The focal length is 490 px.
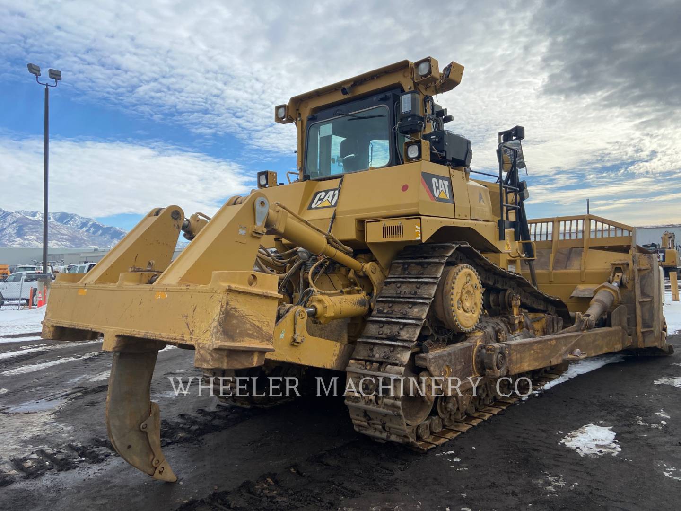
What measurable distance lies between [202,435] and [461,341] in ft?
8.75

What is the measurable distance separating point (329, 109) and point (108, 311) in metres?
3.71

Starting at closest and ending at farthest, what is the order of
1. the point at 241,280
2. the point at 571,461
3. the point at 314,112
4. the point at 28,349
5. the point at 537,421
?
the point at 241,280 → the point at 571,461 → the point at 537,421 → the point at 314,112 → the point at 28,349

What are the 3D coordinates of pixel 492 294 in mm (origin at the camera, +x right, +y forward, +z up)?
(1859, 6035, -477)

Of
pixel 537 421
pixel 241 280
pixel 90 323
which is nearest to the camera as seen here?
pixel 241 280

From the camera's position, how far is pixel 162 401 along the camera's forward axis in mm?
5941

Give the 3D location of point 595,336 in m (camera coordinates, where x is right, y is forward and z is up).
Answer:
(3.31, 6.43, -1.06)

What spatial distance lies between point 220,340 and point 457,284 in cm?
250

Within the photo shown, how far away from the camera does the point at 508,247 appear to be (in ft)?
19.6

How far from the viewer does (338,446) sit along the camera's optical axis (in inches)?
174

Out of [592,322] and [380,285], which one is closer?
[380,285]

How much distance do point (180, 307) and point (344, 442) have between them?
2.33 m

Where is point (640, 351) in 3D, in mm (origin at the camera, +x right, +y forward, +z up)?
(4926, 8117, -1574)

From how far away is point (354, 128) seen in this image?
5.70m

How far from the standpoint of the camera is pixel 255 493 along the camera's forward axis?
3543 millimetres

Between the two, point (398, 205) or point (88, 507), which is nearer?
point (88, 507)

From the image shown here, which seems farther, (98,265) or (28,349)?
(28,349)

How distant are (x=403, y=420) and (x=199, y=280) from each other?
6.21 feet

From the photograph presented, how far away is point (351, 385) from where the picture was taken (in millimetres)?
4016

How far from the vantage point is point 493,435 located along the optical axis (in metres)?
4.73

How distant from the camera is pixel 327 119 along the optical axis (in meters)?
5.96

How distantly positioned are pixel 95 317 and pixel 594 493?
12.3 ft

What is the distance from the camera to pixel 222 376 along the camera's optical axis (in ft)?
17.5
